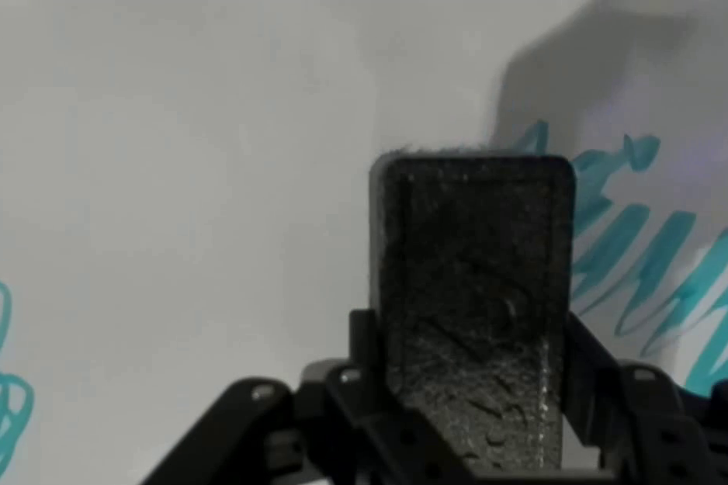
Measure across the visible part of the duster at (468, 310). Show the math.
Physical span ~ 4.8 cm
Edges: (372, 306), (565, 316)
Apparent span = sqrt((565 - 372)**2 + (316 - 306)**2) = 193 px
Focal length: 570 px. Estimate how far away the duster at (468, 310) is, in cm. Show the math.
Depth = focal length * physical span / apparent span = 570 * 4.8 / 193 = 14.2 cm
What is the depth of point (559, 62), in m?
0.192
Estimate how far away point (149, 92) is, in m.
0.195
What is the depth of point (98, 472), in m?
0.211
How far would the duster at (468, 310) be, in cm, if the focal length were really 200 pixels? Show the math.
Depth = focal length * physical span / apparent span = 200 * 4.8 / 193 = 5.0 cm
